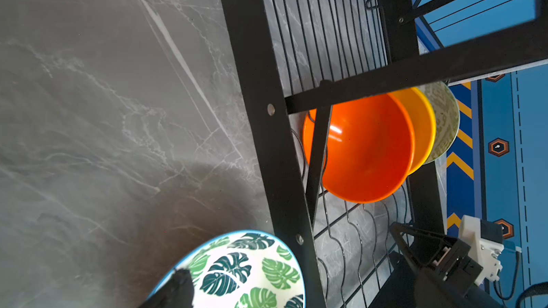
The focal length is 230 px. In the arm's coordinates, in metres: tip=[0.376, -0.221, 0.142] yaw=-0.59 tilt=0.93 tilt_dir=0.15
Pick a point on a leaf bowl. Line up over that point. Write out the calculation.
Leaf bowl: pixel (249, 291)
Spot straight below the gripper: (215, 241)
Error right in the picture ~ 0.041 m
Error up in the picture ~ -0.050 m
Picture right, in the arm's axes = (cos(yaw), sin(yaw)) = (cos(-0.59), sin(-0.59)) = (0.831, -0.556)
Picture up, in the arm's axes = (-sin(yaw), cos(yaw)) = (0.556, 0.831)
Move = error right * picture right + error up * picture up = 0.041 * (0.831, -0.556) + (-0.050) * (0.556, 0.831) = (0.006, -0.064) m
Target = tip + move = (0.376, -0.221) + (0.006, -0.064) = (0.382, -0.285) m
Distance to move = sqrt(0.006**2 + (-0.064)**2) = 0.064 m
Lined up before moving (within 0.02 m)? 0.064 >= 0.02, so no
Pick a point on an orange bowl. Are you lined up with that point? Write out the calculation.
Orange bowl: pixel (362, 148)
Spot straight below the gripper: (215, 241)
Error right in the picture ~ 0.146 m
Error up in the picture ~ 0.069 m
Picture right, in the arm's axes = (cos(yaw), sin(yaw)) = (cos(-0.59), sin(-0.59)) = (0.831, -0.556)
Picture up, in the arm's axes = (-sin(yaw), cos(yaw)) = (0.556, 0.831)
Move = error right * picture right + error up * picture up = 0.146 * (0.831, -0.556) + 0.069 * (0.556, 0.831) = (0.160, -0.024) m
Target = tip + move = (0.376, -0.221) + (0.160, -0.024) = (0.536, -0.245) m
Distance to move = sqrt(0.160**2 + (-0.024)**2) = 0.162 m
Lined up (within 0.02 m)? 0.162 >= 0.02, so no
